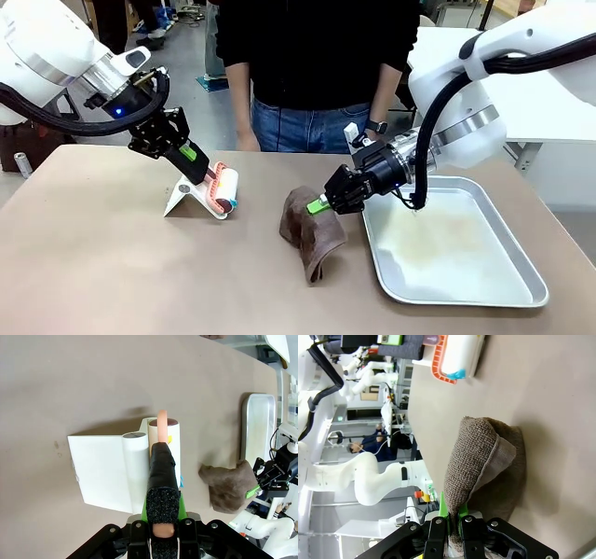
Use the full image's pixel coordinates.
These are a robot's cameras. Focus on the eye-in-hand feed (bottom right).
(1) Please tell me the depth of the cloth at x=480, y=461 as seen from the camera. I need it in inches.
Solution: 4.7 in
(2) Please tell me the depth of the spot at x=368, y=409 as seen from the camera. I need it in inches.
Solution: 195.0 in
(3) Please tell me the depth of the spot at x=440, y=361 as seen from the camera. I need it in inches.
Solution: 9.8 in
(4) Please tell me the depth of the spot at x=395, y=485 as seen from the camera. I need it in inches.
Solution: 25.9 in
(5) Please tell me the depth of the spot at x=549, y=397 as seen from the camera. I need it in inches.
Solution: 6.0 in
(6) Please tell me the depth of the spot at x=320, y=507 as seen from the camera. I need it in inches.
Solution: 96.4 in
